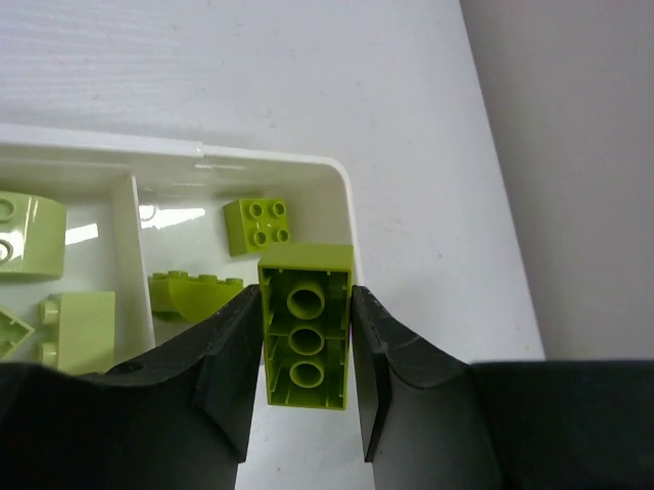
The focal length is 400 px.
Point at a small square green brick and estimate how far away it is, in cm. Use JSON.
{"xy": [261, 225], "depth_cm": 23.0}
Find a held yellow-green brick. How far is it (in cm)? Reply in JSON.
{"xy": [306, 347], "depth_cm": 14.4}
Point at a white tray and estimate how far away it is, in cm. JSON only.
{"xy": [268, 159], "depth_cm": 19.2}
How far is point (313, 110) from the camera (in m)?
0.294
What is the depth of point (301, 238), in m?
0.244
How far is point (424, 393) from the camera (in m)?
0.048
